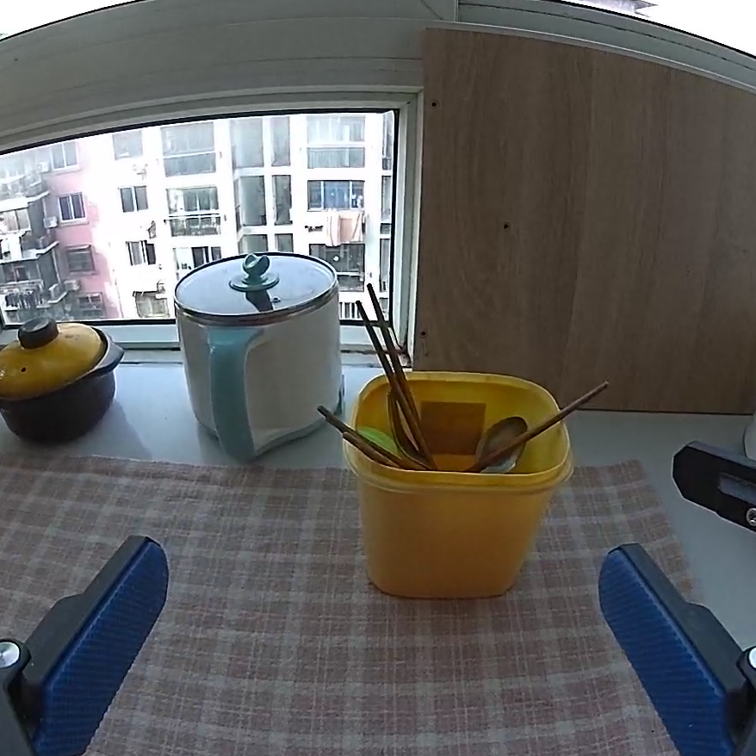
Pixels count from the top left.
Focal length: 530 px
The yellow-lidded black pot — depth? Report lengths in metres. The camera is 0.478 m from the yellow-lidded black pot.
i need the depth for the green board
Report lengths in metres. I can't find the green board in this picture.
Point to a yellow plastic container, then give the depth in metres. <450, 519>, 0.321 m
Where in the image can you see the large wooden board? <618, 231>
